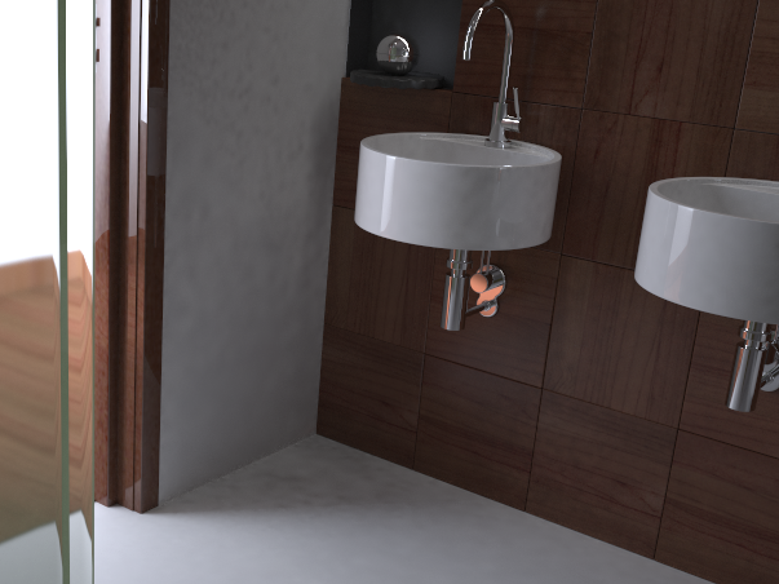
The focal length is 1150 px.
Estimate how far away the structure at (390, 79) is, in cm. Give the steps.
Edges: (349, 78), (442, 81)
Actual span ≈ 21.9 cm
Apparent span = √((442 - 349)² + (81 - 78)²) = 93 px
Distance from the camera = focal length · actual span / apparent span = 1150 · 21.9 / 93 = 270.8 cm
